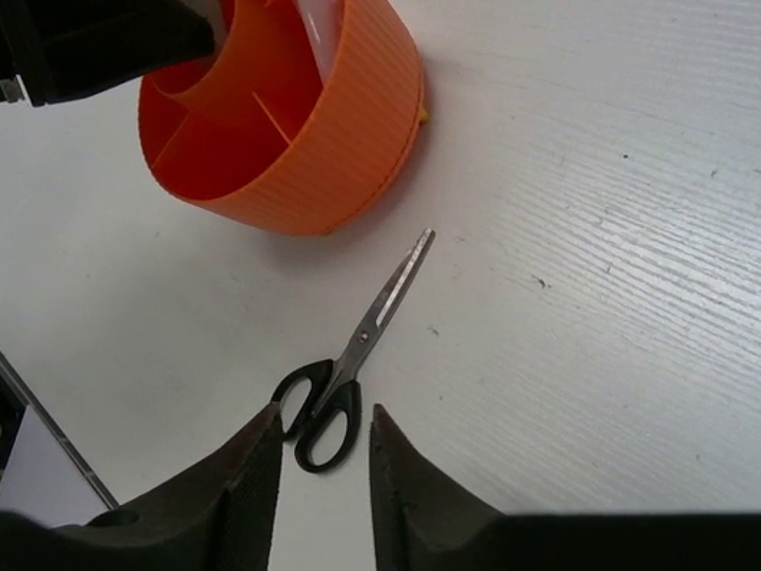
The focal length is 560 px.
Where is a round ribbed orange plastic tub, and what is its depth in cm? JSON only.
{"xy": [286, 154], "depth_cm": 24.9}
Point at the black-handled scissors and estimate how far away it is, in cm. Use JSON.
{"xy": [335, 395], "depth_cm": 33.4}
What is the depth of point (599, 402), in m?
0.26
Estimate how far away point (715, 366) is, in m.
0.23
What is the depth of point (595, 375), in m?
0.26
